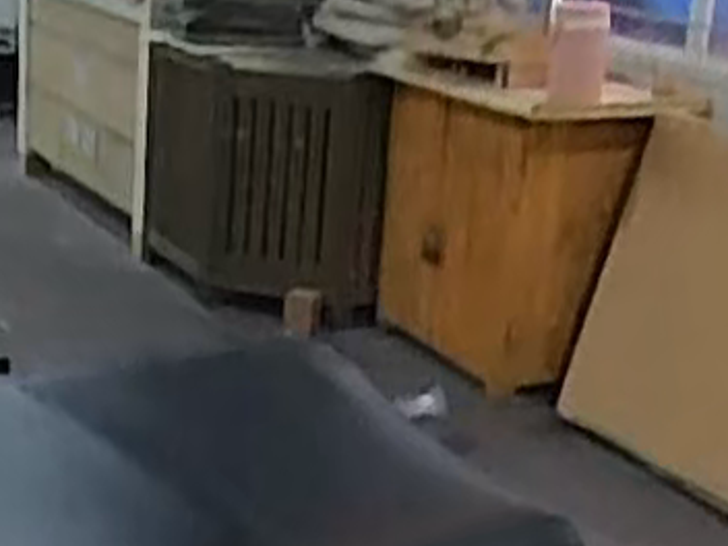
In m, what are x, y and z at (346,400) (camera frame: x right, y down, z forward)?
(-0.021, 0.154, 1.756)

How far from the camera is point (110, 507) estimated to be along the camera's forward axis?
4.708 feet

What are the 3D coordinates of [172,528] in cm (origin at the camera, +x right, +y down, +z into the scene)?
(-18.7, 25.0, 140.3)

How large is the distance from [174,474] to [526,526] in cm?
37.1

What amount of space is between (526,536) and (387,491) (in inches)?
6.51

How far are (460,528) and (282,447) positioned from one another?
246 mm

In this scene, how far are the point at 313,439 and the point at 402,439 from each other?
0.405 feet

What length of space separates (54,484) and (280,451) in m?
0.271

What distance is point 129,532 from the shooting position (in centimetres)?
138.4

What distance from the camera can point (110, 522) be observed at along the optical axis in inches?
55.22

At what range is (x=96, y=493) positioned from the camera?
145.4 cm

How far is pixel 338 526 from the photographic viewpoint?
4.637 ft

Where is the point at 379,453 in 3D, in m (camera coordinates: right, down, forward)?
(0.018, 0.208, 1.663)

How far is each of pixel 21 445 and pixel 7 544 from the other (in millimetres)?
182

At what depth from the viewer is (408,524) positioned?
1475 millimetres

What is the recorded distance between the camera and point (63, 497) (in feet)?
4.714

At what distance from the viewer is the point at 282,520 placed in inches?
53.76

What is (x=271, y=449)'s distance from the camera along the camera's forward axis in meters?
1.610
